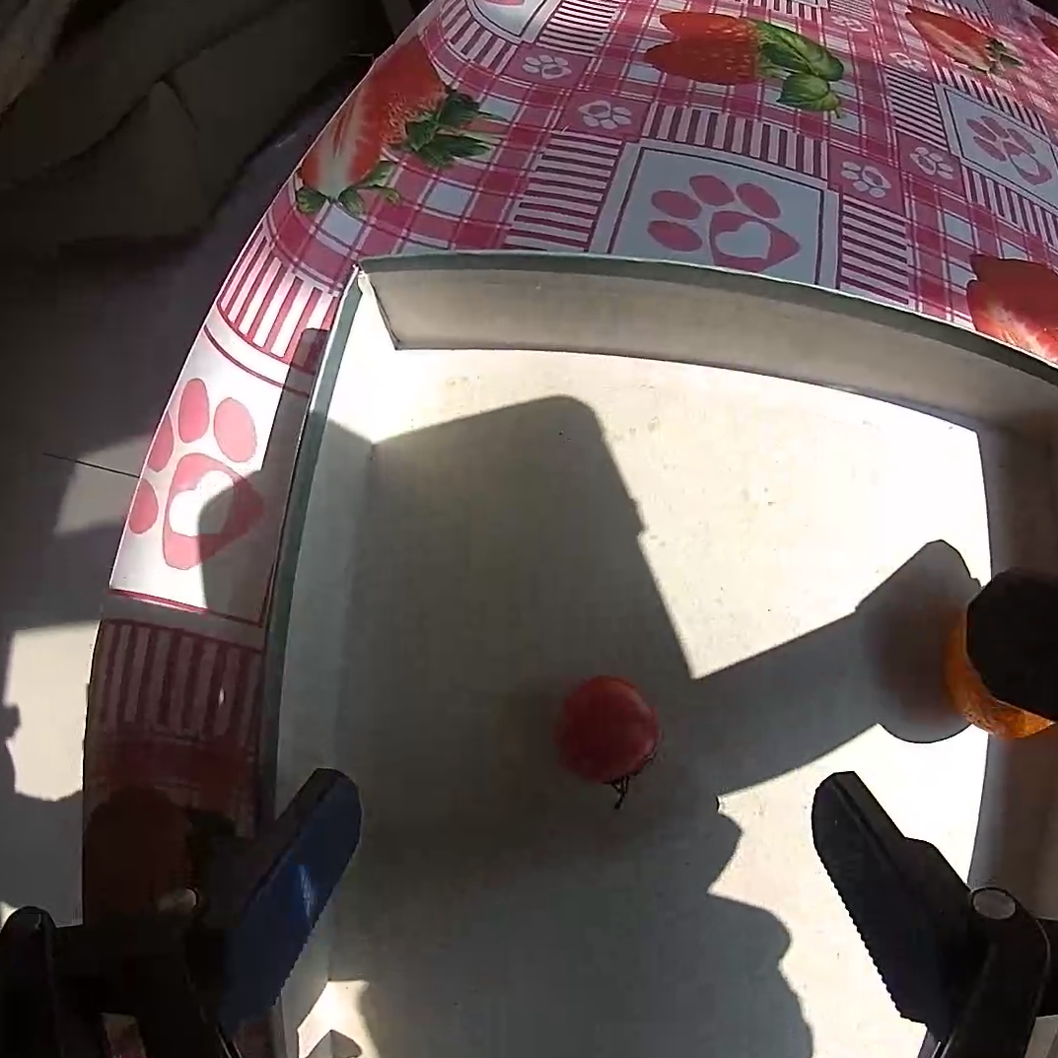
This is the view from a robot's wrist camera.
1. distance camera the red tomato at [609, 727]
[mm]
123 mm
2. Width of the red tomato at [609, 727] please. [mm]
22 mm
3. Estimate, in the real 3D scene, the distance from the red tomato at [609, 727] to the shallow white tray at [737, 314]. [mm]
101 mm
